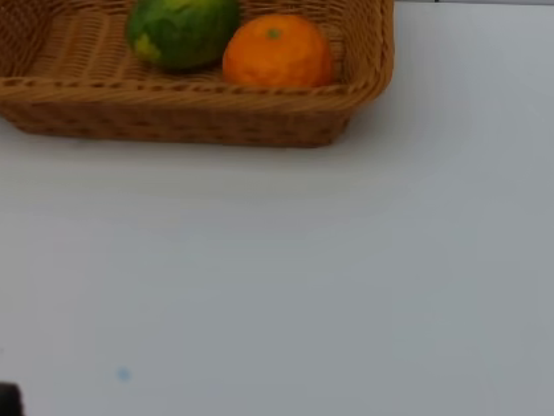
**need distance the orange near x=277, y=51 to pixel x=118, y=171
No need to be exact.**
approximately 136 millimeters

**Give a pixel on the basket, and its distance along the optical axis in mm.**
x=168, y=114, 525 millimeters

**What distance is the fruit near x=184, y=19 from the camera at? No need to be exact.**
approximately 557 millimeters

